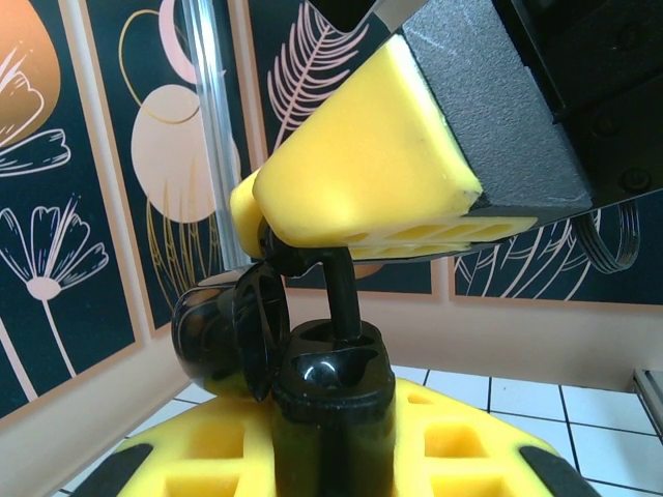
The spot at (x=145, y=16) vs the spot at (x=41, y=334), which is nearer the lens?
spot at (x=41, y=334)
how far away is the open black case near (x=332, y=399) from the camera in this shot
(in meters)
0.063
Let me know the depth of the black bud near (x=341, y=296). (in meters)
0.083
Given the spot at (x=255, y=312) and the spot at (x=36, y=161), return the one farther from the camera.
spot at (x=36, y=161)
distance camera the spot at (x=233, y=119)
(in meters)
0.819
